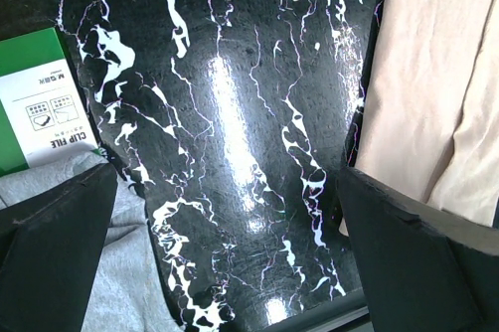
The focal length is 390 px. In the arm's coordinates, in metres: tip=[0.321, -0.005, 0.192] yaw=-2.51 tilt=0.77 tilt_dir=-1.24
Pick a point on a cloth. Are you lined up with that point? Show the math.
Cloth: at (461, 49)
Spot straight below the gripper: (169, 121)
Offset right in the picture ≈ 0.282 m
Offset up in the picture ≈ 0.067 m
Picture right, in the arm's axes = (cos(yaw), sin(yaw)) = (cos(-2.51), sin(-2.51)) = (-0.807, -0.590)
Picture up, in the arm's axes = (-sin(yaw), cos(yaw)) = (0.590, -0.807)
Move = offset right × picture right + offset up × picture up = 0.282 × (-0.807, -0.590) + 0.067 × (0.590, -0.807) = (-0.188, -0.220) m
New position = tip + move = (0.321, -0.005) + (-0.188, -0.220) = (0.133, -0.225) m
Length of the move = √((-0.188)² + (-0.220)²) = 0.289 m
Lined up (within 0.02 m)? 0.289 ≥ 0.02, so no
